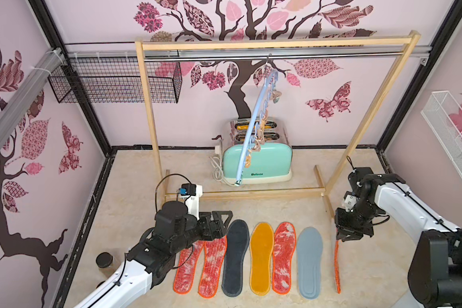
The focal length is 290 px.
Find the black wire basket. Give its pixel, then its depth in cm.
(105, 86), 107.6 cm
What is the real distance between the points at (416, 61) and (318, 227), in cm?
65.7
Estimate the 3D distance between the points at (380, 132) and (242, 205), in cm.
67.7
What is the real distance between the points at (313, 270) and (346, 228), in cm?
19.3
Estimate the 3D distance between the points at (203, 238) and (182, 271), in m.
0.237
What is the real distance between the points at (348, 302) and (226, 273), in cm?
36.6
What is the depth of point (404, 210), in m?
0.566
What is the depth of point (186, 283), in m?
0.870
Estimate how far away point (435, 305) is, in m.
0.483
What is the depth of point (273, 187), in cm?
111.0
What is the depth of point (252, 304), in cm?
83.9
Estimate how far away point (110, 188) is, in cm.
111.7
